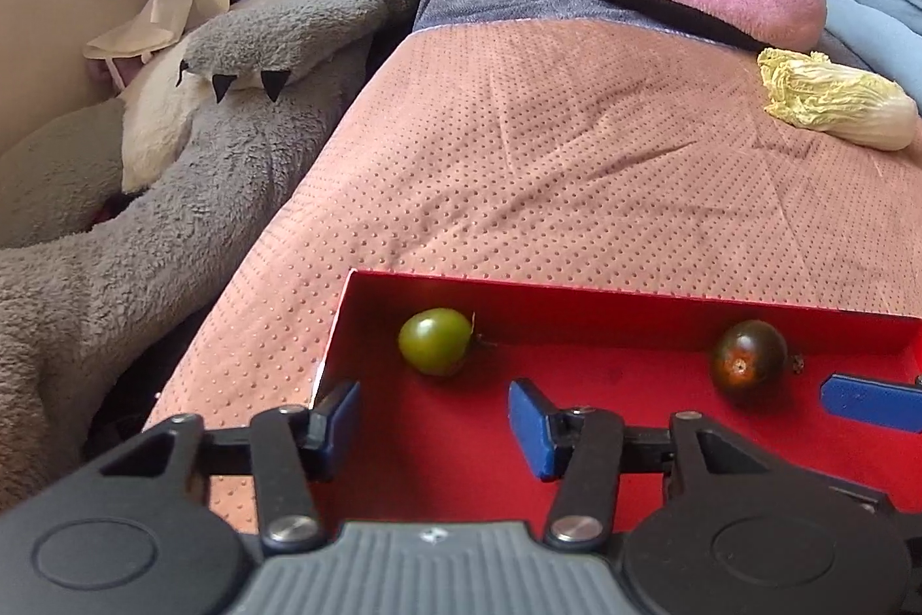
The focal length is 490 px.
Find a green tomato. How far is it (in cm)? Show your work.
Position in the image: (435, 340)
Endpoints: (419, 372), (449, 308)
Apparent size = sqrt((449 - 419)^2 + (372 - 308)^2) = 71 px
Physical size ≈ 2.7 cm
Depth = focal length * physical size / apparent size = 490 * 2.7 / 71 = 18.6 cm
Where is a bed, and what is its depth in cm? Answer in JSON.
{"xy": [560, 142], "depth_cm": 29.4}
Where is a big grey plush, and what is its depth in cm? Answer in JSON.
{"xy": [102, 233], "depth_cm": 53.3}
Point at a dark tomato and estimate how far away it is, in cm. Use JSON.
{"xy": [748, 362], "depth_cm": 16.6}
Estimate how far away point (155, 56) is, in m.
0.782
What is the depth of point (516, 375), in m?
0.193
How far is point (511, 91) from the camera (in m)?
0.321
